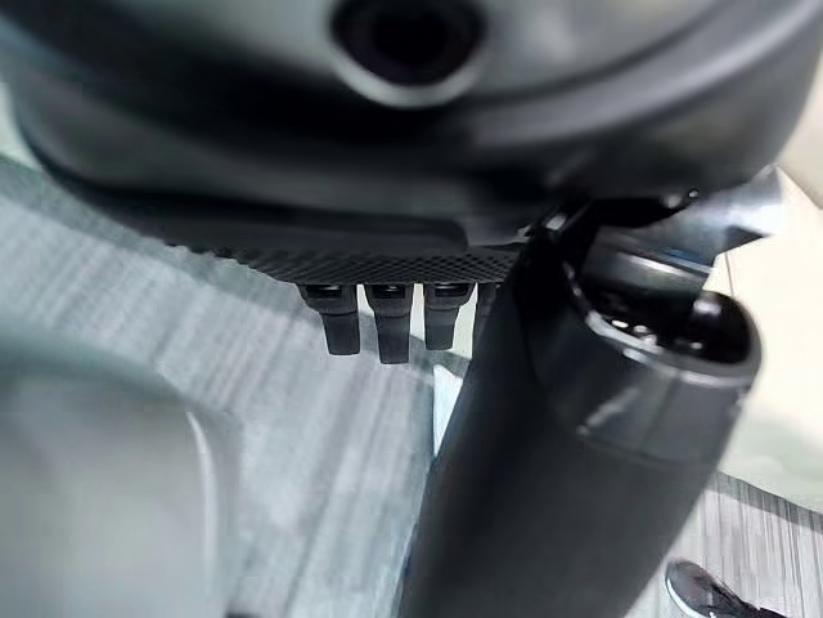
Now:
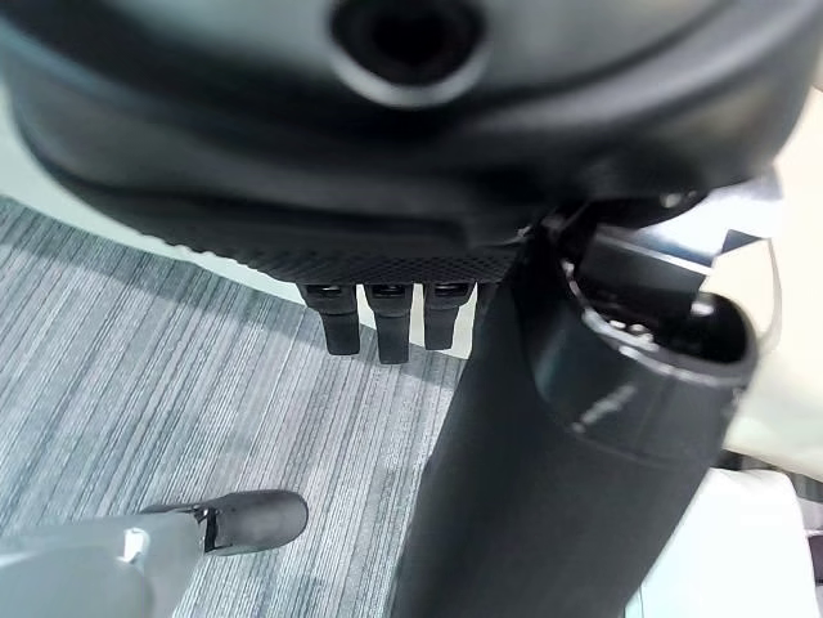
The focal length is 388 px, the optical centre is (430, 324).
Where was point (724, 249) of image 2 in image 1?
on the gripper
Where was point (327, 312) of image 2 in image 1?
on the gripper
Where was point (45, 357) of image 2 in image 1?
[122, 315]
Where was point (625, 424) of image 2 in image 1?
on the gripper
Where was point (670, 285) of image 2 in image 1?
on the gripper
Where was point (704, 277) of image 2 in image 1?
on the gripper
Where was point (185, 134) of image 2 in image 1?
on the gripper
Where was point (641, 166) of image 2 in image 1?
on the gripper
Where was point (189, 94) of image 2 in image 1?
on the gripper
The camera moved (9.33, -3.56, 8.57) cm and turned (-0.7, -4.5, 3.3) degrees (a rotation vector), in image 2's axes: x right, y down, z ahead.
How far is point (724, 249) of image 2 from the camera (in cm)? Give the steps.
Same point in image 1: it moves with the camera, so can't triangulate
Estimated depth ≈ 6.3 cm
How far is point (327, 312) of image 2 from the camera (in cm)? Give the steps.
Same point in image 1: it moves with the camera, so can't triangulate
Estimated depth ≈ 13.4 cm
